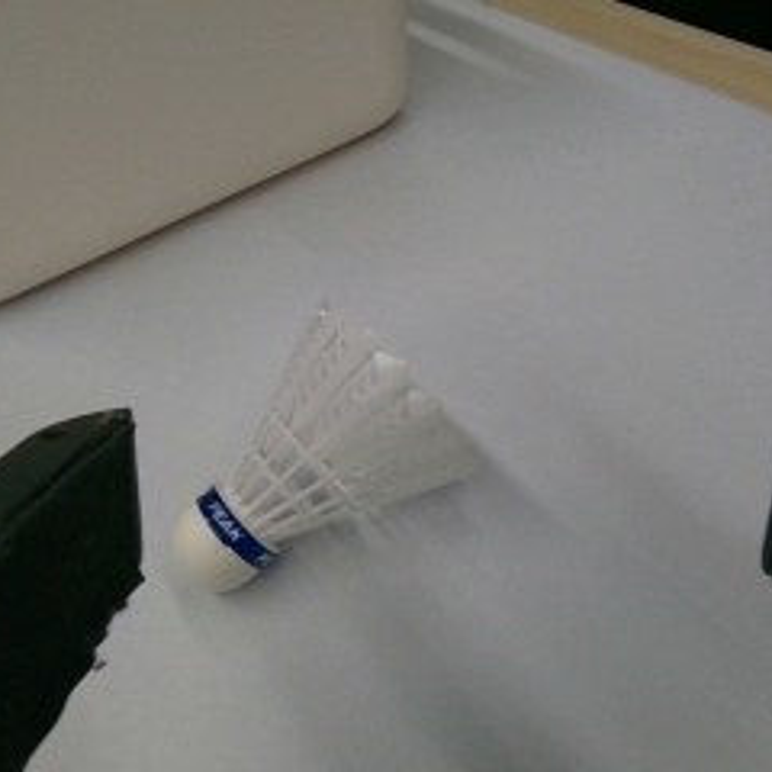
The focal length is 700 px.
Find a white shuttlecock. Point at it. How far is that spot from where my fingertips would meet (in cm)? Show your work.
Where the fingertips would meet: at (436, 439), depth ≈ 11.2 cm
White shuttlecock: at (355, 445), depth ≈ 16.7 cm
Ahead = object depth − fingertip depth = 16.7 − 11.2 = 5.5 cm
Right of the fingertips ≈ -1.5 cm
Down from the fingertips ≈ 0.6 cm
Total distance = √(ahead² + right² + down²) = √(5.5² + (-1.5)² + 0.6²) = 5.7 cm
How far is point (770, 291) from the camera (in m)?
0.238
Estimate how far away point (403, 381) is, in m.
0.163
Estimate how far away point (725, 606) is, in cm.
17.1
